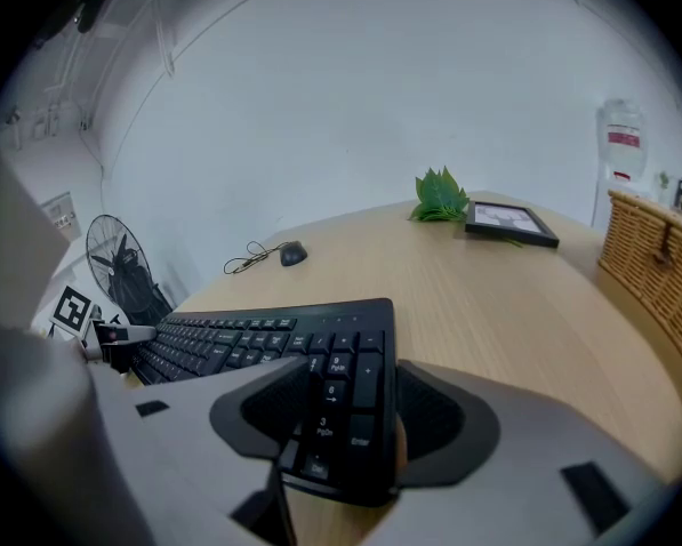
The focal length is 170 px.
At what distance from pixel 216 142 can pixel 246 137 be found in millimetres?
190

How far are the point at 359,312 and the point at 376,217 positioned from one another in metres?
0.434

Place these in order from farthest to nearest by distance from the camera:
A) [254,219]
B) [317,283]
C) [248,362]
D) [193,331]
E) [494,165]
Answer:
[254,219] → [494,165] → [317,283] → [193,331] → [248,362]

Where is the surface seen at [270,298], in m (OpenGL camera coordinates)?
(-0.112, -0.040, -0.261)

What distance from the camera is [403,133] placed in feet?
1.686

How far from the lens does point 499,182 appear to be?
50.9cm

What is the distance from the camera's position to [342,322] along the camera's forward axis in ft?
0.457

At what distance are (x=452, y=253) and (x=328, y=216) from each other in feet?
1.989

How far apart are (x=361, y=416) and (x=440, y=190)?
412 millimetres

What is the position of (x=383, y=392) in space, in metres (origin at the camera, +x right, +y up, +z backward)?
(0.027, -0.078, -0.097)

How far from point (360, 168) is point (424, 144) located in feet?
0.864

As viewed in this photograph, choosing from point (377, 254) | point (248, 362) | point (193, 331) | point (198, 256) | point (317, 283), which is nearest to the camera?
point (248, 362)

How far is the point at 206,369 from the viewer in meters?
0.123

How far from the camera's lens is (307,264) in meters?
0.338

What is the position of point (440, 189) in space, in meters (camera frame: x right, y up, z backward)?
(0.215, 0.185, -0.322)

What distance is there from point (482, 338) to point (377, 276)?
0.143m

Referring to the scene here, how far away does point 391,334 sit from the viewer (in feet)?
0.408

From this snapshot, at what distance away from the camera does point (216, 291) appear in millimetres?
364

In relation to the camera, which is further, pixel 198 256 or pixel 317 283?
pixel 198 256

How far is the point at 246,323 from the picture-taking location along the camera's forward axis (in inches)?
6.14

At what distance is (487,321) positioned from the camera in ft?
0.375

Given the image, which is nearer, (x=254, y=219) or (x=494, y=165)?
(x=494, y=165)
